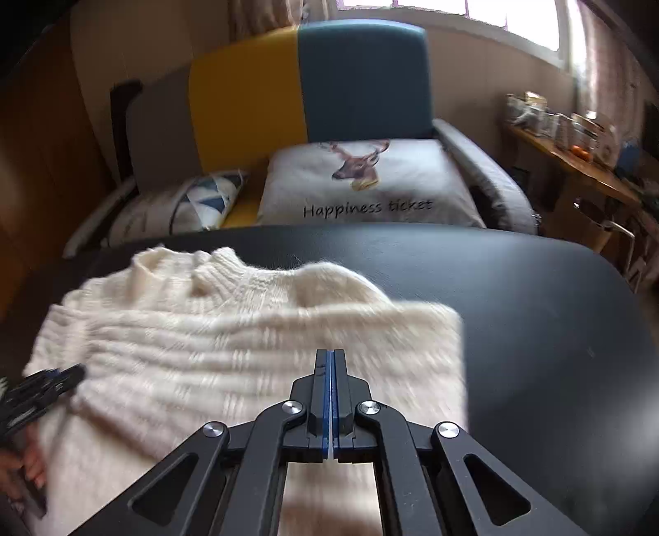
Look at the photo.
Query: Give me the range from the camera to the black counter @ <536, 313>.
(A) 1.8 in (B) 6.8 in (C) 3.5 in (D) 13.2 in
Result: B
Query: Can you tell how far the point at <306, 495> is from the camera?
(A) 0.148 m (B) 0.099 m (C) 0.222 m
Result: B
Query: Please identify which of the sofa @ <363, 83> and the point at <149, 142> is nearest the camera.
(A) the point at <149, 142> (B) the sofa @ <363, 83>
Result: B
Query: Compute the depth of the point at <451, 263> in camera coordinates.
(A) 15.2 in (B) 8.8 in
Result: B
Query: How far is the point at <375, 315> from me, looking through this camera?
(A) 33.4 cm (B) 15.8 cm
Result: B
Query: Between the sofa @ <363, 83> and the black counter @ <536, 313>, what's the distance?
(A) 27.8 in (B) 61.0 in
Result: A
